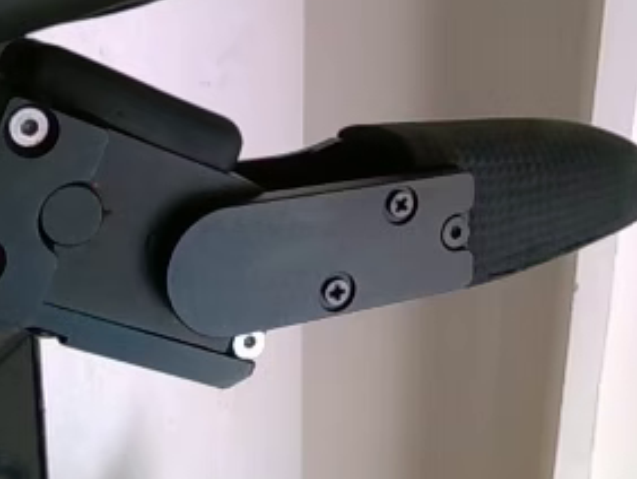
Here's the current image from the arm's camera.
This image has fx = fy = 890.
- depth reading for the spot at pixel (x=622, y=12): 37 cm.
- depth reading for the spot at pixel (x=527, y=46): 41 cm.
- depth reading for the spot at pixel (x=595, y=310): 41 cm.
- depth reading for the spot at pixel (x=498, y=346): 48 cm.
- depth reading for the spot at pixel (x=493, y=459): 52 cm.
- depth reading for the spot at pixel (x=362, y=39): 45 cm.
